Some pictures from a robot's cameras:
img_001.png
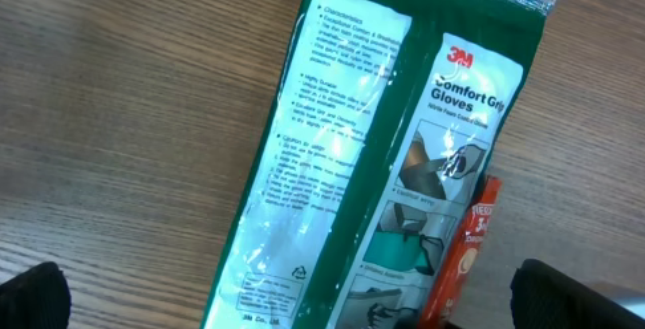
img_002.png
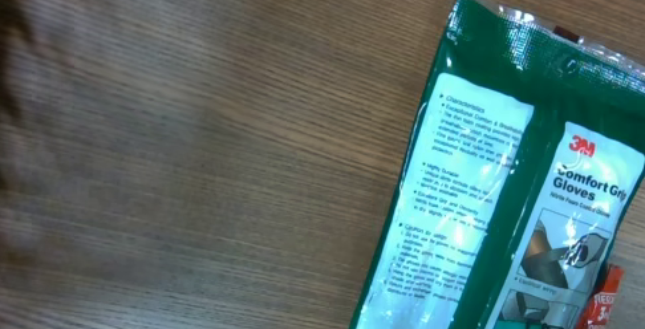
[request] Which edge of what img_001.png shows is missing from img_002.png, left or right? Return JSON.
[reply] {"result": "right"}
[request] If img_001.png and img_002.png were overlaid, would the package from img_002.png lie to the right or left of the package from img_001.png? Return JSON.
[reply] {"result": "right"}
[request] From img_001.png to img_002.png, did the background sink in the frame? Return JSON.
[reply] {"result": "yes"}
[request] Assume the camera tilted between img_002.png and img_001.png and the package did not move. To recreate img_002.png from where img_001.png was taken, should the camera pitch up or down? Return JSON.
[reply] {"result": "up"}
